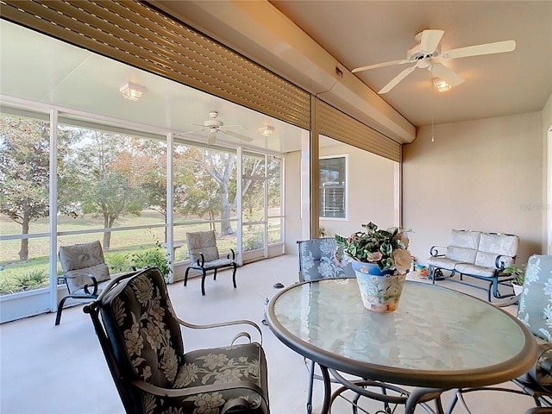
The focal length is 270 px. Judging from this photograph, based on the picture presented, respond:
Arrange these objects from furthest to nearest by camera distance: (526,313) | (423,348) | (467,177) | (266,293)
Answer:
(467,177), (266,293), (526,313), (423,348)

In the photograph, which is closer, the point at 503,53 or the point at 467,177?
the point at 503,53

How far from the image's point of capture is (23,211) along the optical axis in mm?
3328

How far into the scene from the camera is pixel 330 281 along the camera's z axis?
7.09ft

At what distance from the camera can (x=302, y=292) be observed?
1.87 m

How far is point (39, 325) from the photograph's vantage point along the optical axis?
9.87 ft

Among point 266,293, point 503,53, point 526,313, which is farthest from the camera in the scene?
point 266,293

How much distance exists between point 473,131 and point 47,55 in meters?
5.94

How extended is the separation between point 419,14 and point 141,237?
4544 millimetres

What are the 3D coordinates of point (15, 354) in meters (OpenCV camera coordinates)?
(-2.34, 1.33, 2.41)

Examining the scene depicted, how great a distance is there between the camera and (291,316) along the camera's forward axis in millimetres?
1459

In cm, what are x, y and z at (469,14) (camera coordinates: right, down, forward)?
(145, -144, 201)

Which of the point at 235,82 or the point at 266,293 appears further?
the point at 266,293

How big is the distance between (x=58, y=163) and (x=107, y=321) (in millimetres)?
3515

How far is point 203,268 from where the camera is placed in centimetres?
410

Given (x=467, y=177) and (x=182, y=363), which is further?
(x=467, y=177)

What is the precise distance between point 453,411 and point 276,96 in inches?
108

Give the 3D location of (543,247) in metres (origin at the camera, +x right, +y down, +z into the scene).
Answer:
(4.08, 0.62, 4.08)

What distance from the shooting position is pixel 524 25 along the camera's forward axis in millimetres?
2125

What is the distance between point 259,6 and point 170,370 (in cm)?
231

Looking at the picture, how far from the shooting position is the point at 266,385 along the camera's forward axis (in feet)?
4.52

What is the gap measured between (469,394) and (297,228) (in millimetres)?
5100

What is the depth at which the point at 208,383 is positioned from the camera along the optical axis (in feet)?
4.43
